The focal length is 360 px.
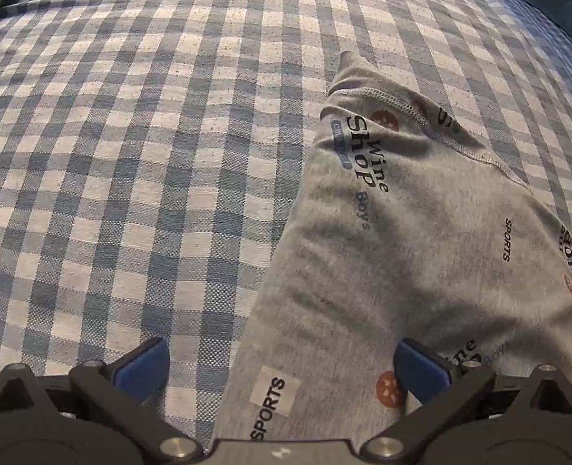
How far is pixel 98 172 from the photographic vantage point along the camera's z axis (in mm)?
174

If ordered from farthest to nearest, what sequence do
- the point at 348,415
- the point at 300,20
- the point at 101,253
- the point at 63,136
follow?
the point at 300,20
the point at 63,136
the point at 101,253
the point at 348,415

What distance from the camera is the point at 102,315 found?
0.14m

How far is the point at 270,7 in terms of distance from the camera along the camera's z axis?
0.26 metres

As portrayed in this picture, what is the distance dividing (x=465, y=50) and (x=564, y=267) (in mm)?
255

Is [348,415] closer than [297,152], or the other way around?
[348,415]

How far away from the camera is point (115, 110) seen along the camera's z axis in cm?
19.3

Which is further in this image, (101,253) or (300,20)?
(300,20)

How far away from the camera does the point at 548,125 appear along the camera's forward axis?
289 millimetres

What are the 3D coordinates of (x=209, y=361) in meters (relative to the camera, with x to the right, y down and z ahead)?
(-0.033, 0.056, 0.144)

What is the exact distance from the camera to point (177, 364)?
0.463 feet

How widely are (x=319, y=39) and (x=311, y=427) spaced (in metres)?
0.26

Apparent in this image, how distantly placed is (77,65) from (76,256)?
0.507 feet

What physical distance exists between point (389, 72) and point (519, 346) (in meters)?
0.21

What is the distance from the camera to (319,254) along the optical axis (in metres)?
0.15

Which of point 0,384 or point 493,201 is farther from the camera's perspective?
point 493,201

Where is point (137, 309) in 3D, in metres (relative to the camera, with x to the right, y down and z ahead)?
(-0.068, 0.034, 0.148)

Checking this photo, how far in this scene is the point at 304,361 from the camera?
0.426 ft

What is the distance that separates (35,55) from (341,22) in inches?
10.25

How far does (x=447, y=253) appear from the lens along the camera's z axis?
0.513 feet

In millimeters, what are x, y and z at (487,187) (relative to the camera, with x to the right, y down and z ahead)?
(113, -27, 174)

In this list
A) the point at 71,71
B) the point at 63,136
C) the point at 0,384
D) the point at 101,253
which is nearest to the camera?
the point at 0,384

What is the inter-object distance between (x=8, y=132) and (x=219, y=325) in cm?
18.9
